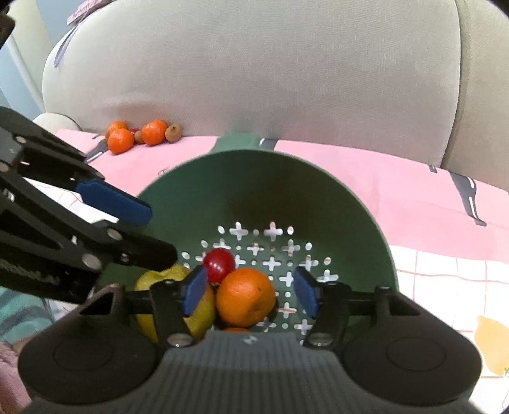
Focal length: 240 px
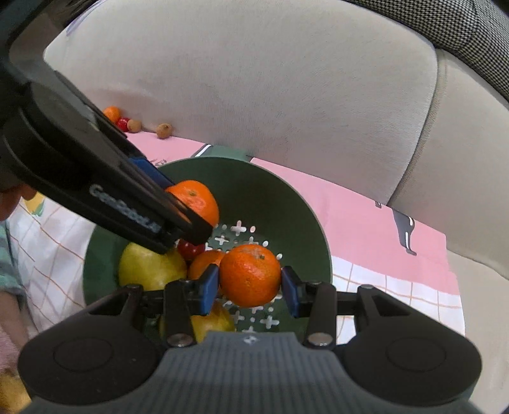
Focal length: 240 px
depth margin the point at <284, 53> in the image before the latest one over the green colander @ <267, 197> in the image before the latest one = 46 millimeters.
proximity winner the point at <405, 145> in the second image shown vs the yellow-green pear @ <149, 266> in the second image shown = The yellow-green pear @ <149, 266> in the second image shown.
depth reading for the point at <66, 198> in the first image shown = 291 millimeters.
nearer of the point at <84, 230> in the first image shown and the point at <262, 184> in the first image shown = The point at <84, 230> in the first image shown.
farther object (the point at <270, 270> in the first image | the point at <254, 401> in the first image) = The point at <270, 270> in the first image.
